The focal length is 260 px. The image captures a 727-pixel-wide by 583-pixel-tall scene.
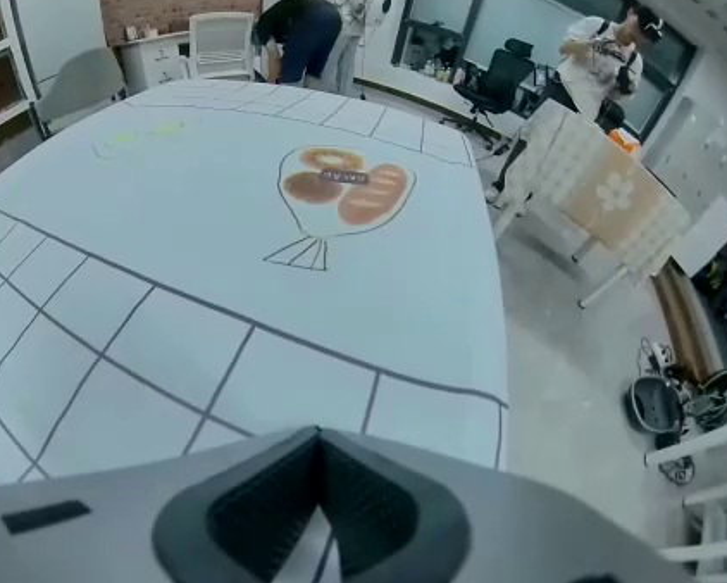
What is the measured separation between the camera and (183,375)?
9.6 cm

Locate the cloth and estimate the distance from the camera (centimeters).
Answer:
[219, 247], 14.7 centimeters

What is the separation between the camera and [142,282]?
0.383 ft

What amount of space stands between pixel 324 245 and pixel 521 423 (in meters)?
1.037

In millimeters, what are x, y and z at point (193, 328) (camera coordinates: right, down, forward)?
(-83, 18, 111)

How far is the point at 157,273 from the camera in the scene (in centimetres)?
12.3

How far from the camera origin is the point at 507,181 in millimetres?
1133

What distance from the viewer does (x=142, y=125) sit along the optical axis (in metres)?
0.240

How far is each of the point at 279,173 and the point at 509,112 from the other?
12.781 ft

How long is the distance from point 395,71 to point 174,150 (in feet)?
13.788

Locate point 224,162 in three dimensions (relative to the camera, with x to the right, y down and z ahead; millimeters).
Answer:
(-123, -120, 205)

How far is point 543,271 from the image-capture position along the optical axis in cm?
142.3

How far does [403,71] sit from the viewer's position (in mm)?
3081

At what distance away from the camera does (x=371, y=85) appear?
332.2cm

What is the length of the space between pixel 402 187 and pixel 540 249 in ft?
5.728

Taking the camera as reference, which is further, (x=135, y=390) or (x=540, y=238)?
(x=540, y=238)

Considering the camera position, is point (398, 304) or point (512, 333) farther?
point (512, 333)
